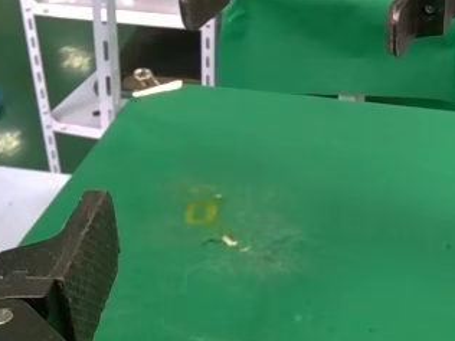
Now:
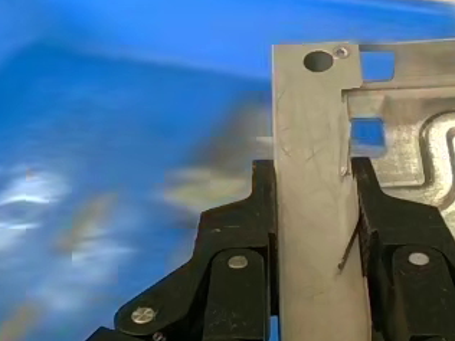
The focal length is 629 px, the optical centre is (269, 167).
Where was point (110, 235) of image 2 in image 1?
out of view
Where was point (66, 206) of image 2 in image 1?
out of view
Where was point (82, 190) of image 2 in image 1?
out of view
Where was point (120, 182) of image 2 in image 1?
out of view
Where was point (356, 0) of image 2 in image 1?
out of view
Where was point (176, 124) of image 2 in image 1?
out of view
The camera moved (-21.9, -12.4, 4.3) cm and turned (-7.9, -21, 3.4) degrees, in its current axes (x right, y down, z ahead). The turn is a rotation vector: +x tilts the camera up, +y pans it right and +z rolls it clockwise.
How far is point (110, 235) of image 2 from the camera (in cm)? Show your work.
Match in image 1: out of view, so can't triangulate
Depth ≈ 37.7 cm
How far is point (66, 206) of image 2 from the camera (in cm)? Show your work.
Match in image 1: out of view, so can't triangulate
Depth ≈ 39.7 cm
